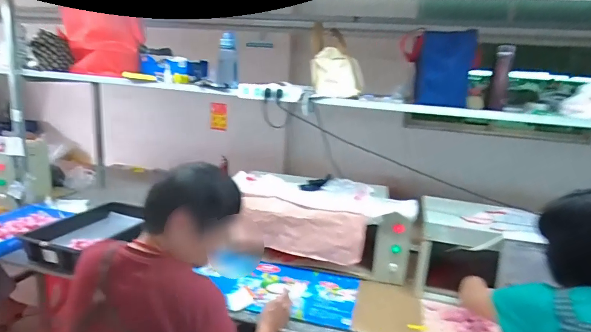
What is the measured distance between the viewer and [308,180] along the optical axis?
152.9 centimetres

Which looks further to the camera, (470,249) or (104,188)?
(104,188)

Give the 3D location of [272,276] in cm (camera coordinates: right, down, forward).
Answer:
(-8.1, 39.6, 136.7)

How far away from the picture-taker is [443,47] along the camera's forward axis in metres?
1.318

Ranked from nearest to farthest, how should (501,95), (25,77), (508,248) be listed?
1. (508,248)
2. (501,95)
3. (25,77)

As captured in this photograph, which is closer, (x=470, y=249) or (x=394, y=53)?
(x=470, y=249)

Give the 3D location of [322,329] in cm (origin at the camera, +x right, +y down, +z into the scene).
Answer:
(7.8, 47.5, 110.2)

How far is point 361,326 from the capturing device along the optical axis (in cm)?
148.7

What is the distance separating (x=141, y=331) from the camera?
0.741 m

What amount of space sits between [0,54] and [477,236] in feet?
7.685

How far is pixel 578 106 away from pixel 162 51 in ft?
5.582

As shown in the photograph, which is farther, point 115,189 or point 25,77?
point 115,189

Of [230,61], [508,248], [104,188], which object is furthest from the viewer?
[104,188]

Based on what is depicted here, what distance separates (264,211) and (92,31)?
41.13 inches

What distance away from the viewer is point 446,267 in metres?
1.277

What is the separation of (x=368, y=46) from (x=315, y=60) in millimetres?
367

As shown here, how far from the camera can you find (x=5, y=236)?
145.7 cm

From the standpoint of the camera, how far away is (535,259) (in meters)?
1.067

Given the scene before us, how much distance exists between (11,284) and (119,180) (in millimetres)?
732

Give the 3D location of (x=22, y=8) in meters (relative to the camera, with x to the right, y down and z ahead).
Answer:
(-1.177, -0.680, 1.640)

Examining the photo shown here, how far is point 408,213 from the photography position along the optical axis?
4.266ft

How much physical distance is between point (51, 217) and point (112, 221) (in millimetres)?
242

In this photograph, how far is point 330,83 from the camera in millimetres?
1395
